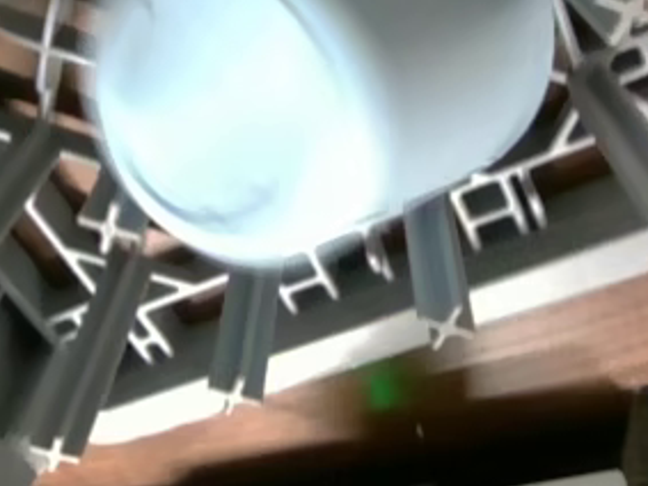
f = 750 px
**distance camera the spot at <326, 44>
(Unit: mm)**
Judging by eye, the spot at <326, 44> is 106 mm from the camera.

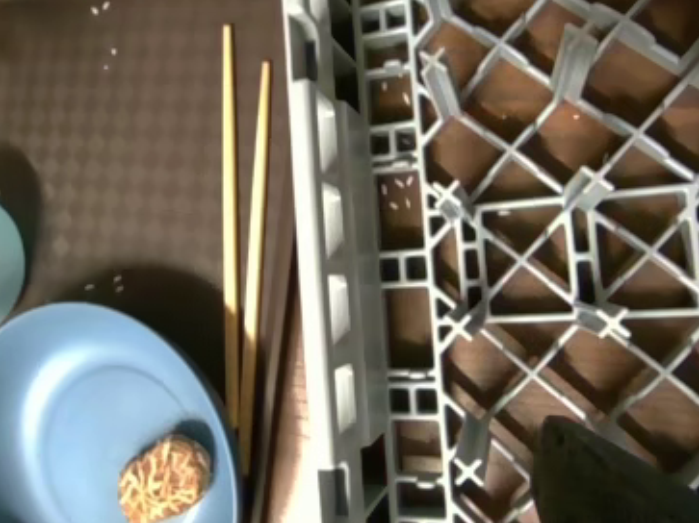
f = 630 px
**distance camera the spot at <405, 412>
(Unit: mm)**
Judging by eye, the spot at <405, 412> is 327 mm from the camera.

